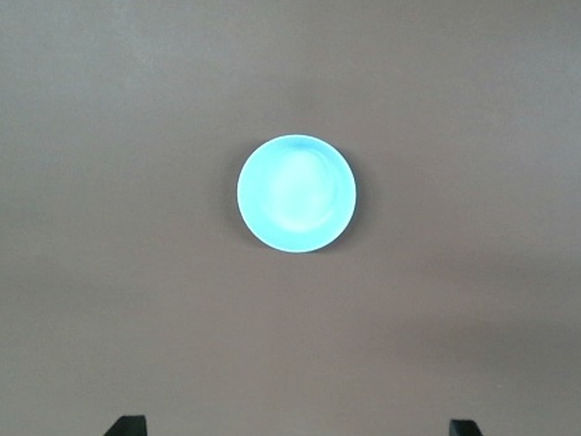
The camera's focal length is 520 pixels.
Q1. Can you measure point [134, 51] to the blue bowl at [295, 195]? Round it.
A1. 22 cm

Q2. From the camera, how far is point [64, 92]? Round it.
A2. 57 cm

Q3. How far is the blue bowl at [295, 195] from where the picture was taken? Round it.
A3. 56 cm

Q4. I want to know how far point [92, 174] is from point [402, 96]. Round it.
A4. 35 cm

Q5. What distance separates point [486, 192] from point [64, 92]? Round it.
A5. 46 cm

Q6. what depth is point [0, 43] at
Round it.
A6. 57 cm

Q7. Give the depth of point [486, 192] relative to the camera. Round it.
A7. 55 cm

